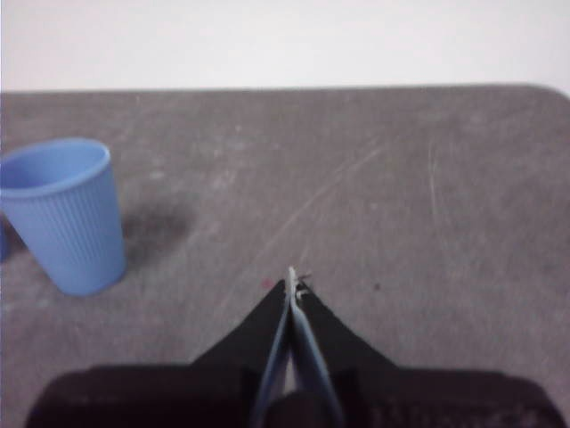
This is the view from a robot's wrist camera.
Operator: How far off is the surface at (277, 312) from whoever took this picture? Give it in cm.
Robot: 10.4 centimetres
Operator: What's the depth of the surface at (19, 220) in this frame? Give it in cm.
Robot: 26.6 centimetres
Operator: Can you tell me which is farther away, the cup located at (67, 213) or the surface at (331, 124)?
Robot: The surface at (331, 124)
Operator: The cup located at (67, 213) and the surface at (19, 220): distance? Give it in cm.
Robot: 3.2 centimetres
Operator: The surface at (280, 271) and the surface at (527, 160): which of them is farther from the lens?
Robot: The surface at (527, 160)
